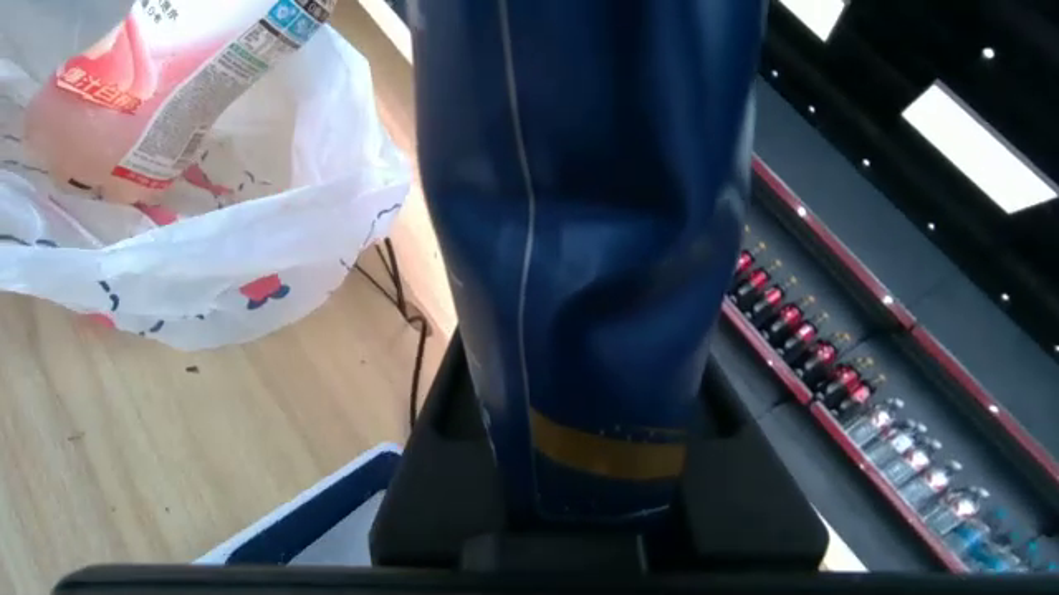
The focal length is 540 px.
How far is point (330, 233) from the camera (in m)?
0.272
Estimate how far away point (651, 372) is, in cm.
5.7
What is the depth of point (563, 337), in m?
0.054
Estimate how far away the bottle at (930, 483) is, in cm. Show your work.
True span ≈ 27.7 cm
Edges: (906, 502), (958, 463)
Span in pixels = √((958 - 906)² + (502 - 463)²) = 65 px
Distance from the camera = focal length · true span / span in pixels = 540 · 27.7 / 65 = 230.1 cm
